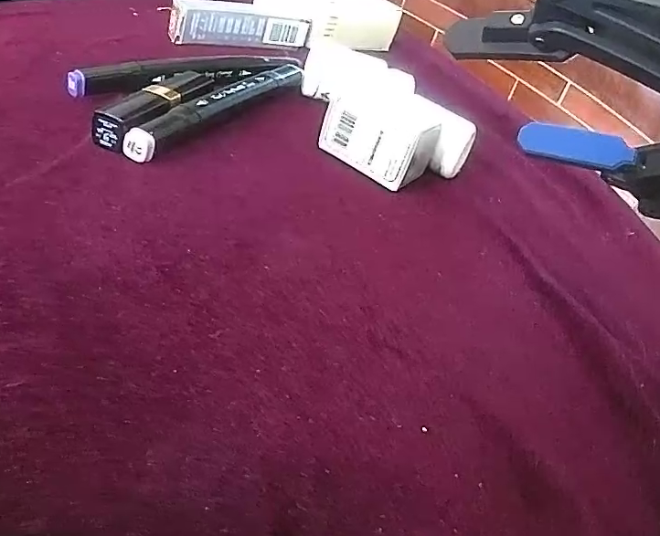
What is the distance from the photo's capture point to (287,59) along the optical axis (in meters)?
0.33

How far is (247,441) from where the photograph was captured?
0.14 m

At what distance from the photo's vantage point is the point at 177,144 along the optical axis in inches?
9.39

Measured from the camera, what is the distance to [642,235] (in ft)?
1.18

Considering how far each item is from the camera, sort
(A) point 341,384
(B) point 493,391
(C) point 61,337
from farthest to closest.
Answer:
(B) point 493,391 > (A) point 341,384 > (C) point 61,337

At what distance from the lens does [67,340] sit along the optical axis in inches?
5.62

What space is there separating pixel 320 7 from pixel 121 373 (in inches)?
13.07

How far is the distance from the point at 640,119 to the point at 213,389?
923mm

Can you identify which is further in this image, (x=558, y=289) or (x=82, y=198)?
(x=558, y=289)

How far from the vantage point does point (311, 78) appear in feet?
1.01

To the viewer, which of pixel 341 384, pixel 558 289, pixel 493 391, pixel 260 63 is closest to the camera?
pixel 341 384

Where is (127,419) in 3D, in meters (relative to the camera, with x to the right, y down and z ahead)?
(-0.051, 0.037, 0.130)

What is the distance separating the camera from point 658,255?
348 millimetres

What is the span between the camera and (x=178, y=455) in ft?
0.42

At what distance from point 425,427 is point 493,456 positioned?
0.02 m

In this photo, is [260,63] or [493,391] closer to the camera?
[493,391]

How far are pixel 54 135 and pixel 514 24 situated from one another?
0.622 ft

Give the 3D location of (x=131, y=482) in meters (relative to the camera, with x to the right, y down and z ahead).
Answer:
(-0.046, 0.050, 0.118)

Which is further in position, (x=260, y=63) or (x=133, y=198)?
(x=260, y=63)

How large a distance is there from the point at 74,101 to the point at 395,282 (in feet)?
0.58

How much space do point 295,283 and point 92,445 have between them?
90mm

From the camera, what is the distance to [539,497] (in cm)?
15.5

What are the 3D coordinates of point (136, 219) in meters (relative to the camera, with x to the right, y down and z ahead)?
(-0.067, -0.019, 0.191)
